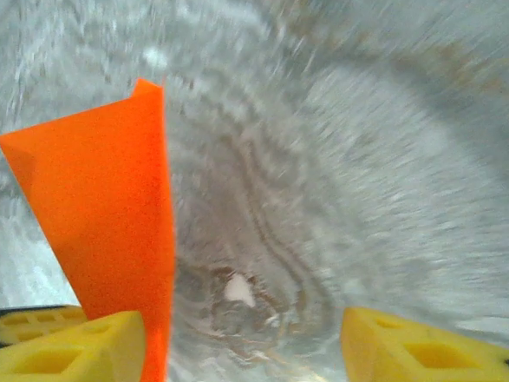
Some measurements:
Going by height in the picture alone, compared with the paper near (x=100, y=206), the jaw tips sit lower.
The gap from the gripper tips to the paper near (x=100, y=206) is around 3.5 inches.
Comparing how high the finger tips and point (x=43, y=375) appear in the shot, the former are higher.
